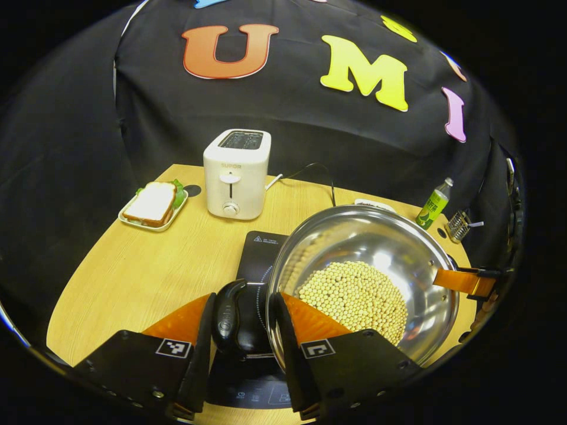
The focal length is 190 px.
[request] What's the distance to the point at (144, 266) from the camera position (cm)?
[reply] ~24.0 cm
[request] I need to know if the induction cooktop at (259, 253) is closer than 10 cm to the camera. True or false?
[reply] false
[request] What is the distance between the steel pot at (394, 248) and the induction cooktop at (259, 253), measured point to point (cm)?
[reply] ~20.3 cm
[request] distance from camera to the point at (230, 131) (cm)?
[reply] ~41.6 cm
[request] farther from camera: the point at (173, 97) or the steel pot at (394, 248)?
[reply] the point at (173, 97)
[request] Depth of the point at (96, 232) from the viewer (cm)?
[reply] ~41.2 cm
